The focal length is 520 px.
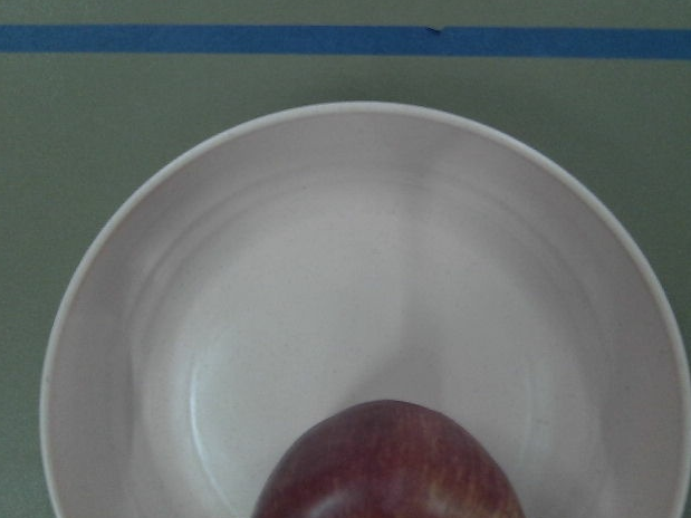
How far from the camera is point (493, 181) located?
162mm

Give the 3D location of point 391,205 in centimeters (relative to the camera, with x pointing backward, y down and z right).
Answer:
(-17.5, -1.8, 1.5)

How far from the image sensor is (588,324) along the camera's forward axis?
167 millimetres

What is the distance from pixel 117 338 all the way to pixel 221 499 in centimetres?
6.8

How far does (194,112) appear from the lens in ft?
0.610

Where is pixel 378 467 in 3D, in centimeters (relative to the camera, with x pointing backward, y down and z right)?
(-13.8, 5.5, 0.9)

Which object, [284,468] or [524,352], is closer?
[284,468]

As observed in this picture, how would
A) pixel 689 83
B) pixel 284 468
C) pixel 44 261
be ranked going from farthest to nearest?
pixel 44 261 > pixel 689 83 > pixel 284 468

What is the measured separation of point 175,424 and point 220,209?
7.9cm

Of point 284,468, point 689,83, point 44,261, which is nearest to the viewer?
point 284,468

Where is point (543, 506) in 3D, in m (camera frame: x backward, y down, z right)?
(-0.175, 0.084, 0.067)

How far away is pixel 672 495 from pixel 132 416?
177 millimetres

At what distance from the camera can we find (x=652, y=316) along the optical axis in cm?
15.3

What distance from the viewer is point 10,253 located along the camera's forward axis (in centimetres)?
19.4

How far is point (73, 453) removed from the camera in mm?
171

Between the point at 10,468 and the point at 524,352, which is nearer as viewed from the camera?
the point at 524,352

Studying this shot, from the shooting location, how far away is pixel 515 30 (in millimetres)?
176

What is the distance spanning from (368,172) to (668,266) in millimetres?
107

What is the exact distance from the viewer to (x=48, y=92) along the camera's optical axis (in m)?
0.189

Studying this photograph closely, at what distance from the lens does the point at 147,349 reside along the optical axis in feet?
0.602

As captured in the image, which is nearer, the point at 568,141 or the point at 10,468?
the point at 568,141

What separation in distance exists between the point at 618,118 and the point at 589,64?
0.021m
